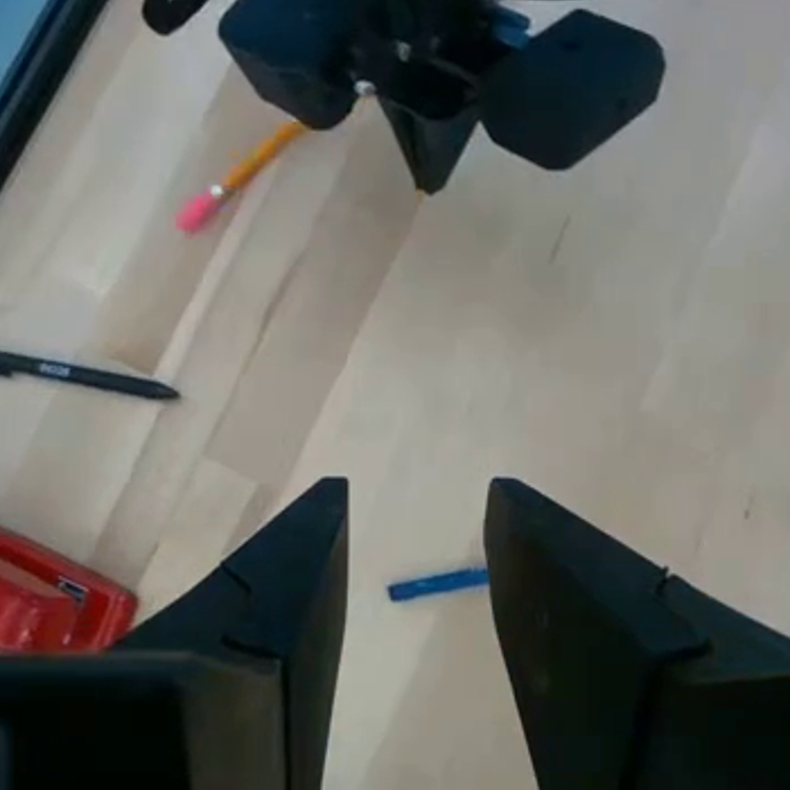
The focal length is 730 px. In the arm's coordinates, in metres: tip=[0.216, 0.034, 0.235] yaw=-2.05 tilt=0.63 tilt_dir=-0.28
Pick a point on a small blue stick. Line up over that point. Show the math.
Small blue stick: at (405, 587)
Where the gripper would land: (454, 569)
Offset right in the picture ≈ -0.024 m
Offset up in the picture ≈ -0.008 m
Picture right, in the arm's axes = (cos(yaw), sin(yaw)) = (cos(-2.05), sin(-2.05)) = (-0.461, -0.887)
Picture up, in the arm's axes = (-sin(yaw), cos(yaw)) = (0.887, -0.461)
Move = offset right × picture right + offset up × picture up = -0.024 × (-0.461, -0.887) + (-0.008) × (0.887, -0.461) = (0.004, 0.025) m
Target = tip + move = (0.216, 0.034) + (0.004, 0.025) = (0.220, 0.059) m
Length of the move = √(0.004² + 0.025²) = 0.025 m
Lined up before moving (within 0.02 m)? 0.025 ≥ 0.02, so no
